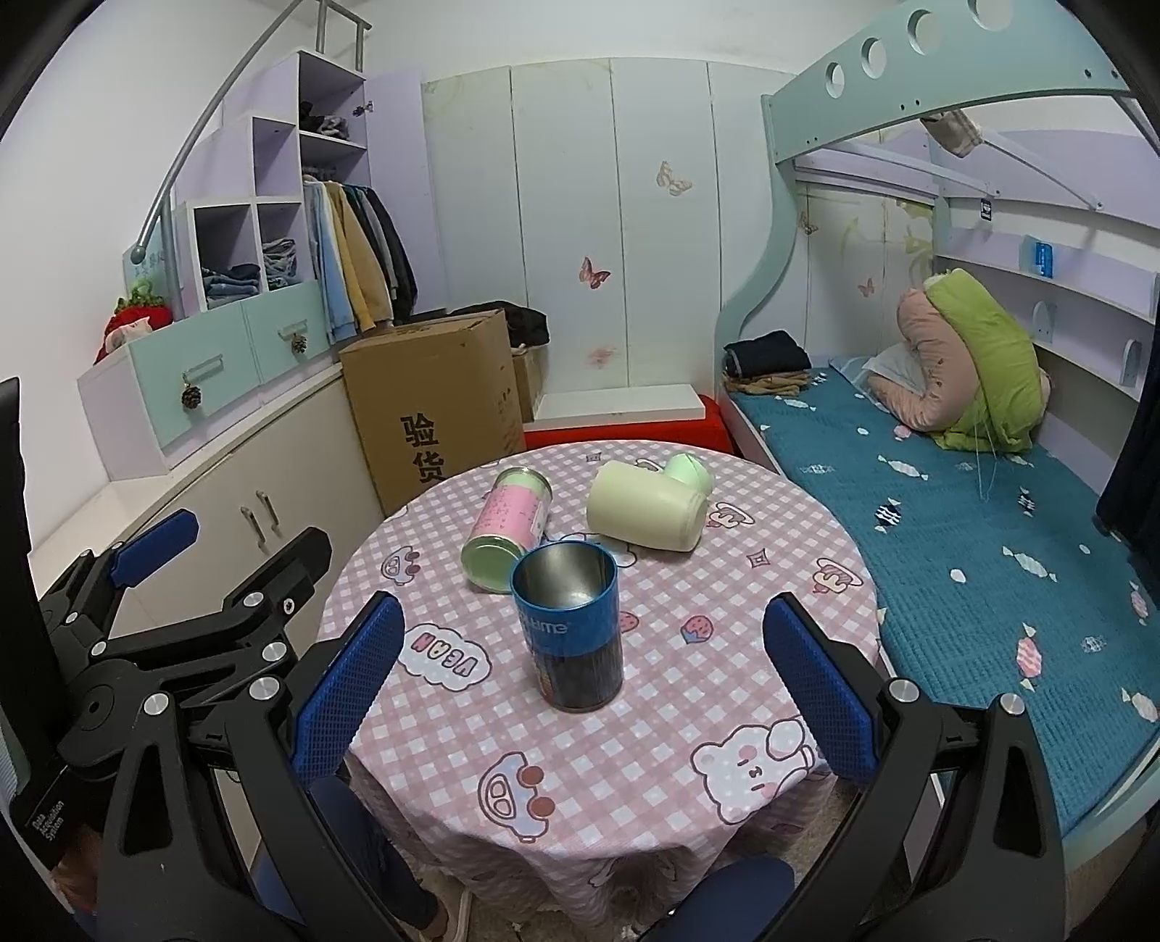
Prompt: What depth does the camera see the pink-and-green can at? [inches] Just the number.
Response: 15.5

Prompt: Could you figure out which of the round worktop and the cardboard box is farther away?
Response: cardboard box

Prompt: How far apart are the pink-and-green can located at x=507, y=528 and the round worktop located at x=762, y=580 in real space, point to point? [inches] Just the number.
Response: 9.5

Prompt: Find the distance between the cream cup located at x=648, y=509 and the blue cup located at x=572, y=627. [inches] Just the number.
Response: 7.5

Prompt: length the cream cup located at x=648, y=509 please
[inches] Just the number.
Response: 4.5

Prompt: Check whether the width of the cream cup located at x=648, y=509 is under 2 inches.
Response: No.

Prompt: Give me the width of the blue cup located at x=572, y=627, please. [inches] Just the number.
Response: 2.2

Prompt: how far is the bunk bed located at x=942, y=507 from the cardboard box located at x=434, y=405 in real life
[inches] Just the number.
Response: 53.7

